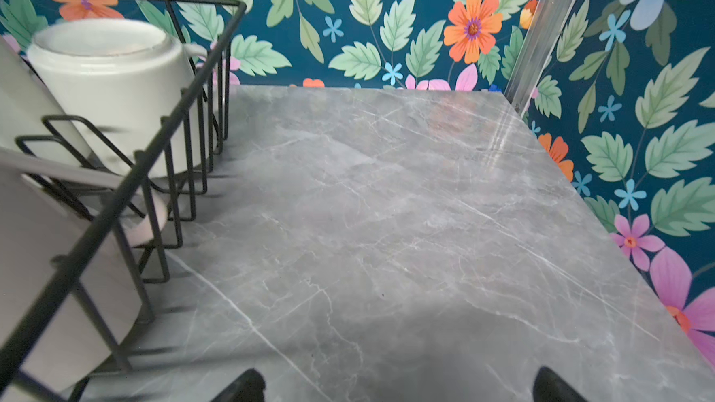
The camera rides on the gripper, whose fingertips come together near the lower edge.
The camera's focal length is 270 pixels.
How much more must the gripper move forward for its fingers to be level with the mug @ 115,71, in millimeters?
Estimated 127 mm.
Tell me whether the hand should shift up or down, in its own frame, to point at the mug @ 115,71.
It's up.
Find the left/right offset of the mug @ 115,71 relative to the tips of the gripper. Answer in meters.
Probably 0.173 m to the left.
